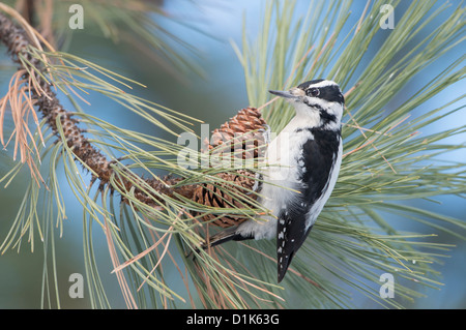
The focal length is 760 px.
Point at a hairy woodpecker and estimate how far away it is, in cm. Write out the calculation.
Position in the image: (297, 172)
Opposite edges: (279, 281), (330, 81)
Size in the image = sqrt((330 - 279)**2 + (281 - 81)**2) = 206 px
Physical size ~ 16.8 cm
Distance = focal length * physical size / size in the image = 760 * 16.8 / 206 = 62.0 cm
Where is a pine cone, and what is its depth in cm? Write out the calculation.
Position in the image: (239, 147)
Opposite edges: (216, 225), (251, 108)
Size in the image = sqrt((251 - 216)**2 + (225 - 108)**2) = 122 px
Physical size ~ 9.3 cm
Distance = focal length * physical size / size in the image = 760 * 9.3 / 122 = 57.9 cm
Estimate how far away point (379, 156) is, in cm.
60.6
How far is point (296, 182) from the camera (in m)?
0.612
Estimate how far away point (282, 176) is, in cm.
61.3
